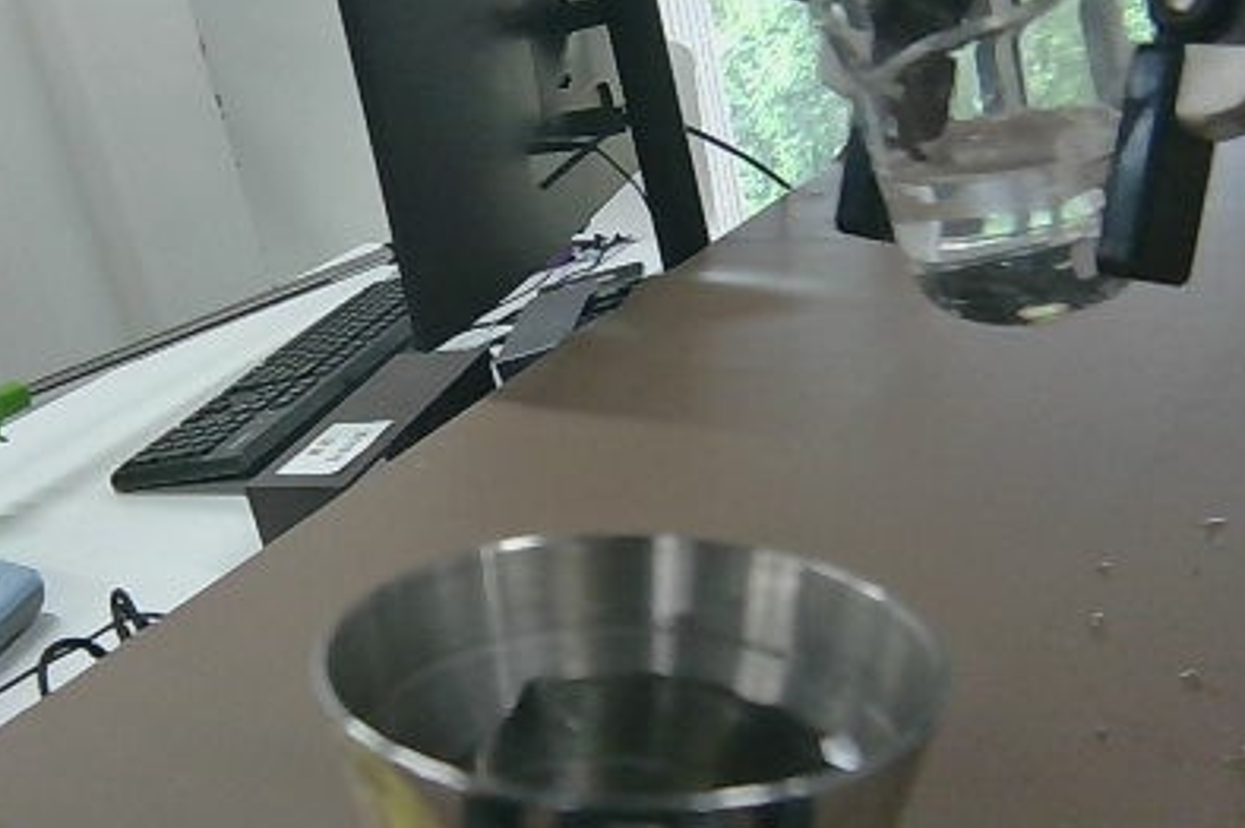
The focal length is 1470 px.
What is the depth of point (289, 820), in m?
0.552
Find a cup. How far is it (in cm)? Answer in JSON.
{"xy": [633, 756], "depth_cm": 14.1}
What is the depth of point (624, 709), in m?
0.145
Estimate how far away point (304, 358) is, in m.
1.336
